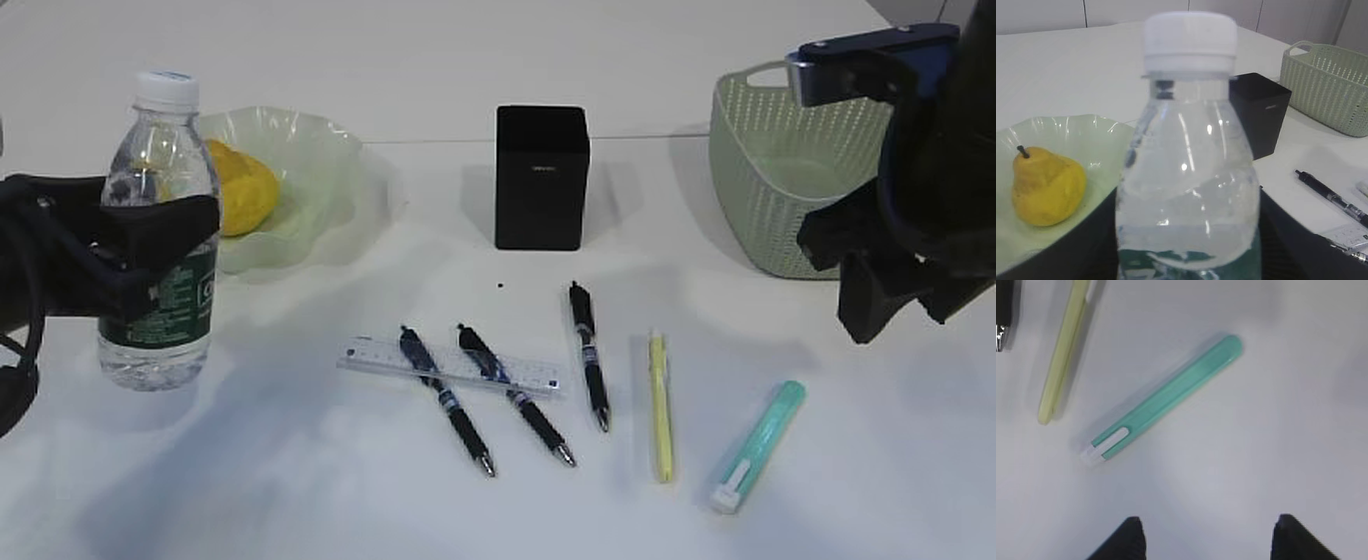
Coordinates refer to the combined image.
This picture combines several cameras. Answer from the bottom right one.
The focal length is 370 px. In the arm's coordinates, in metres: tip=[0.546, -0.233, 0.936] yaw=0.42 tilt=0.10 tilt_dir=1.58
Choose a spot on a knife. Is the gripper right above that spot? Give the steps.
Knife: pixel (1164, 396)
Where the gripper would land: (1194, 416)
Error right in the image ≈ -0.019 m
Error up in the image ≈ 0.015 m
Image right, in the arm's axes = (cos(yaw), sin(yaw)) = (cos(0.42), sin(0.42)) = (0.913, 0.408)
Image up, in the arm's axes = (-sin(yaw), cos(yaw)) = (-0.408, 0.913)
Move = error right × image right + error up × image up = -0.019 × (0.913, 0.408) + 0.015 × (-0.408, 0.913) = (-0.023, 0.006) m
Target = tip + move = (0.546, -0.233) + (-0.023, 0.006) = (0.523, -0.227) m
Length of the move = √((-0.023)² + 0.006²) = 0.024 m
Lined up (within 0.02 m)? 0.024 ≥ 0.02, so no
